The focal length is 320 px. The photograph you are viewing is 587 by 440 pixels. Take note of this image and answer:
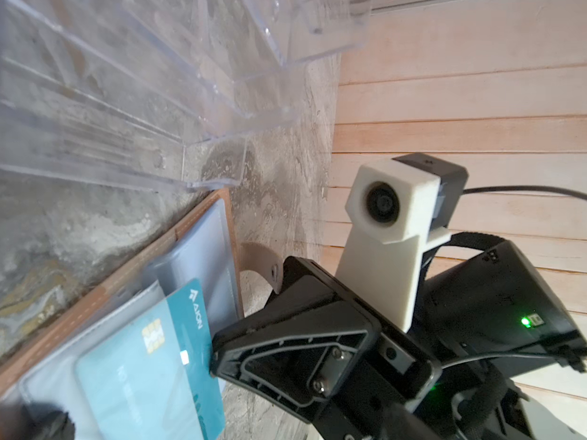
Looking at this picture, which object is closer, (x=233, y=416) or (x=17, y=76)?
(x=17, y=76)

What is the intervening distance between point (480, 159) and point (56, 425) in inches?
28.22

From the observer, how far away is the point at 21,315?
0.07m

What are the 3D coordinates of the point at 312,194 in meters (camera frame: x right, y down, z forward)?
(0.021, -0.033, 0.470)

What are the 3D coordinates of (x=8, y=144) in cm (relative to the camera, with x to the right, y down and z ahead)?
(-6.9, -1.8, 6.6)

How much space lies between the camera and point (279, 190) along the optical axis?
303 mm

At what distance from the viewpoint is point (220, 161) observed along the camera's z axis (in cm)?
17.8

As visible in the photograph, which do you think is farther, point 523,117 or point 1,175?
point 523,117

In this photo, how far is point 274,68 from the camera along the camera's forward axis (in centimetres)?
25.5

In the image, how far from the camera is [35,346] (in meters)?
0.07

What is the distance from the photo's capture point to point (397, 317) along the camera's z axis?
0.17 meters

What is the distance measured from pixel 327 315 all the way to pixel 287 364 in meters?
0.03

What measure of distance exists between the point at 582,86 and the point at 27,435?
2.613ft

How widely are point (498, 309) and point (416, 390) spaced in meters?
0.08

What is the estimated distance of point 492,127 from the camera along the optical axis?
0.65 m

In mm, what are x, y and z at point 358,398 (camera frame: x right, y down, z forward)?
(31, 85, 167)

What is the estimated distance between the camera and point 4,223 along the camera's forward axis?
0.07m

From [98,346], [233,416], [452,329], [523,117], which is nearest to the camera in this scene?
[98,346]

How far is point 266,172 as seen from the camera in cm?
26.0

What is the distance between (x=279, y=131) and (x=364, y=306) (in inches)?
6.51

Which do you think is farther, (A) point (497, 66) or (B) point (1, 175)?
(A) point (497, 66)

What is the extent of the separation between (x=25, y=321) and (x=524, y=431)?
31.1 centimetres

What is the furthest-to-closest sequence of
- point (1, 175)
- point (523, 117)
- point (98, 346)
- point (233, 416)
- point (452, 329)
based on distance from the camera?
point (523, 117), point (233, 416), point (452, 329), point (98, 346), point (1, 175)
